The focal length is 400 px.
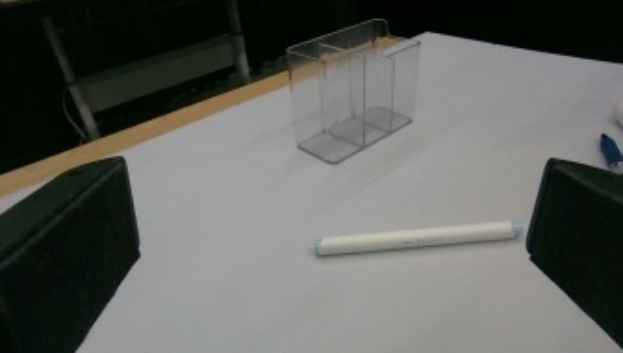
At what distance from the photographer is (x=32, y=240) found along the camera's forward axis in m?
0.059

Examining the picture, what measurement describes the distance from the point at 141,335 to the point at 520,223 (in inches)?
10.76

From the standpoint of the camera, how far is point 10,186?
1.452ft

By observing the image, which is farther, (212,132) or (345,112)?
(212,132)

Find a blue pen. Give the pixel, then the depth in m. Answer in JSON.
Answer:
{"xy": [614, 153], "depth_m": 0.350}

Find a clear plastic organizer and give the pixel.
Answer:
(355,91)

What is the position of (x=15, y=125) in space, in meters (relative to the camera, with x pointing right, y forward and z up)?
(-1.251, 1.658, 0.216)

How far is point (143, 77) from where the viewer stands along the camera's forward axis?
5.808ft

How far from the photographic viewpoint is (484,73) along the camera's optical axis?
550 mm

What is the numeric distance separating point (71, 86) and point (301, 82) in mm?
1522

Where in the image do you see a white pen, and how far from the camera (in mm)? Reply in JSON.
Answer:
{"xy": [418, 240], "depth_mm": 284}

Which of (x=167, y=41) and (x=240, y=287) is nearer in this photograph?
(x=240, y=287)

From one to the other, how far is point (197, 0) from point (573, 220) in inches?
93.67

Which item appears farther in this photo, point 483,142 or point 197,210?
point 483,142

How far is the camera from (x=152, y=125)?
1.779ft

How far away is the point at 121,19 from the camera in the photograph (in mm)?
1930

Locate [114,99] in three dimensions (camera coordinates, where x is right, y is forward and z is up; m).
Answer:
(-0.857, 1.723, 0.334)

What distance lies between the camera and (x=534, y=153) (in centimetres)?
37.8

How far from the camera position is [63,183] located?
7.5 cm

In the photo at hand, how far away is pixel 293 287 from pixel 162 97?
2.225 m
